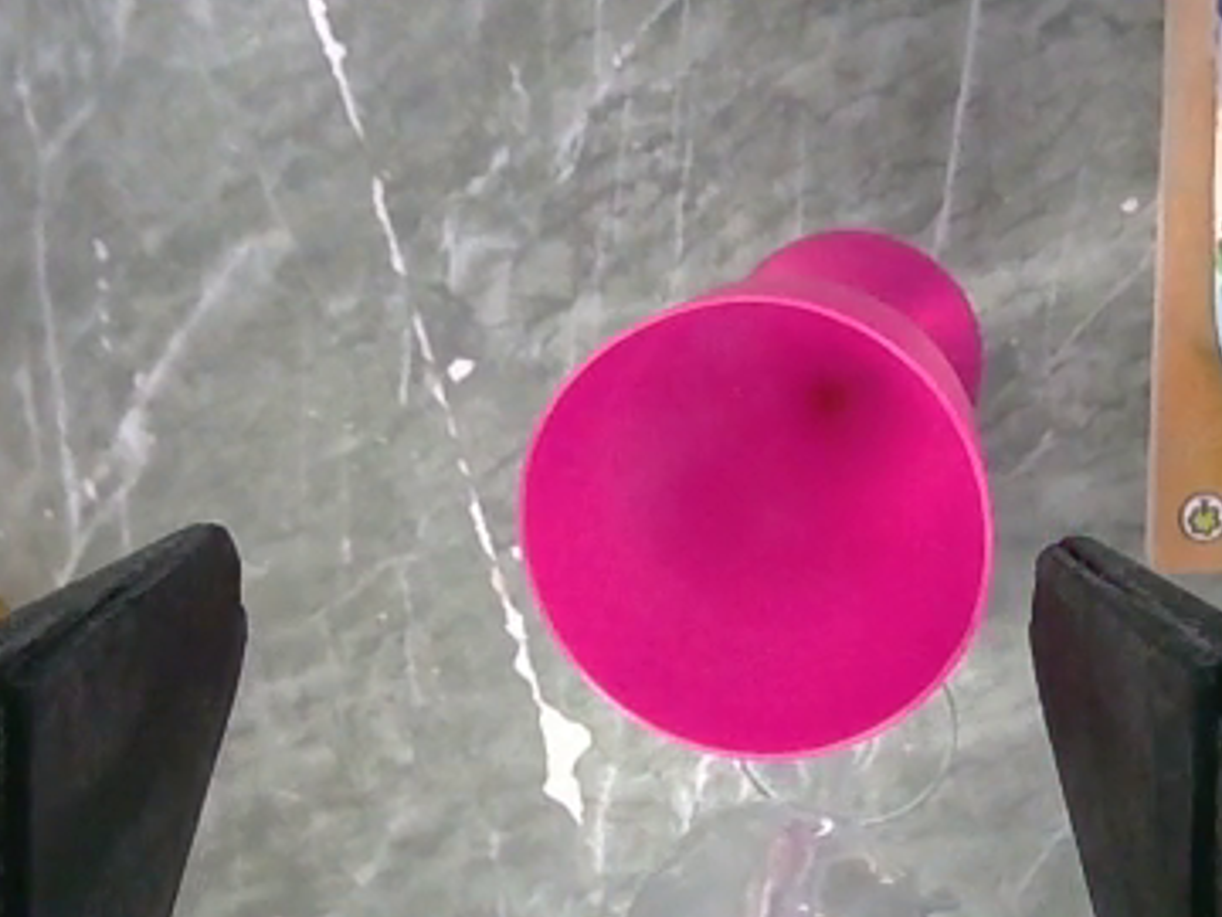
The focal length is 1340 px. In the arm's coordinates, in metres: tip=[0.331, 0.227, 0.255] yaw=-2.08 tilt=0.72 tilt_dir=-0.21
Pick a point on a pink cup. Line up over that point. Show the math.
Pink cup: pixel (755, 511)
Spot straight below the gripper: (888, 306)
Gap right in the image ≈ -0.020 m
Gap up in the image ≈ -0.038 m
Image right, in the arm's axes = (cos(yaw), sin(yaw)) = (cos(-2.08), sin(-2.08)) = (-0.487, -0.873)
Image up, in the arm's axes = (-sin(yaw), cos(yaw)) = (0.873, -0.487)
Move = gap right × image right + gap up × image up = -0.020 × (-0.487, -0.873) + (-0.038) × (0.873, -0.487) = (-0.023, 0.036) m
New position = tip + move = (0.331, 0.227) + (-0.023, 0.036) = (0.308, 0.263) m
Length of the move = √((-0.023)² + 0.036²) = 0.043 m
Lined up to begin with (within 0.02 m)? 0.043 ≥ 0.02, so no
